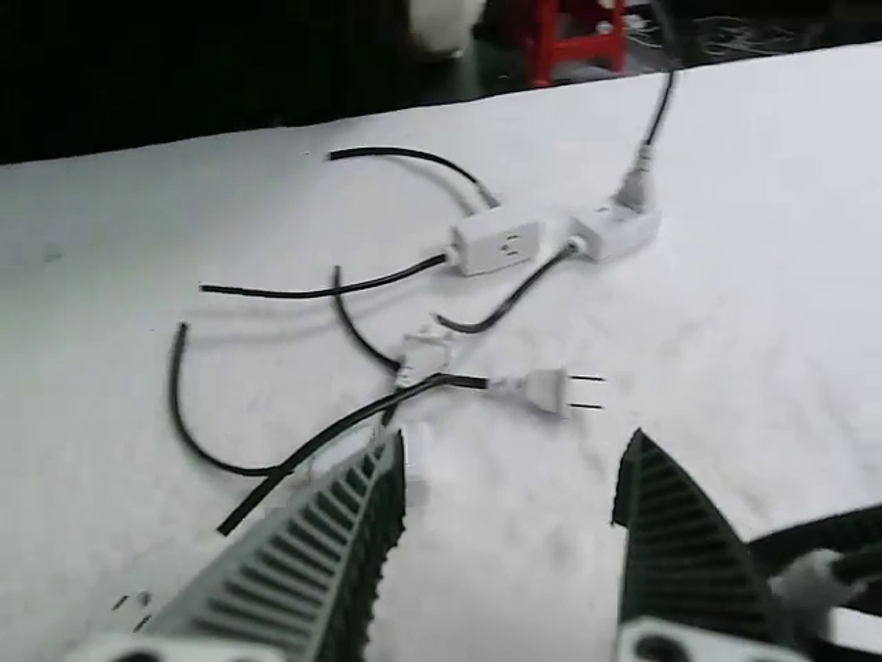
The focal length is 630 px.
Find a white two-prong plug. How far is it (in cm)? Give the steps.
Pixel: (543, 389)
Opposite edges: (546, 368), (546, 411)
Size in pixels = 411 - 368 = 43 px
Real size ≈ 1.8 cm
Distance from the camera = focal length * real size / size in pixels = 630 * 1.8 / 43 = 26.4 cm
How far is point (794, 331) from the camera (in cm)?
28.0
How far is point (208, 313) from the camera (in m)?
0.295
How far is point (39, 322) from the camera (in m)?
0.292
